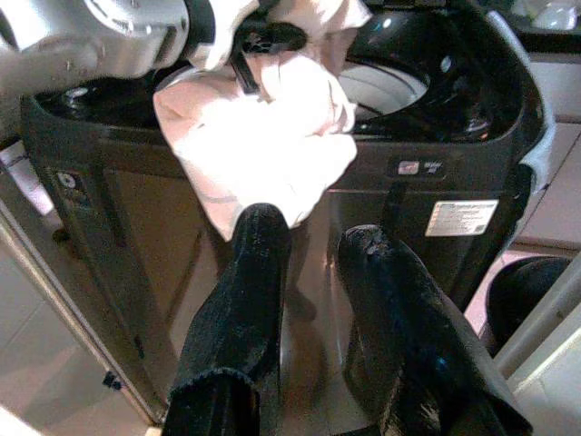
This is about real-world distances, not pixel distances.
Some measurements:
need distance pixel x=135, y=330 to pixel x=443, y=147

About 48.3 cm.

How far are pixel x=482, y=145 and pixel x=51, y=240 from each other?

About 50.0 cm.

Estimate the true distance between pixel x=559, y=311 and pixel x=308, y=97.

About 32.1 cm.

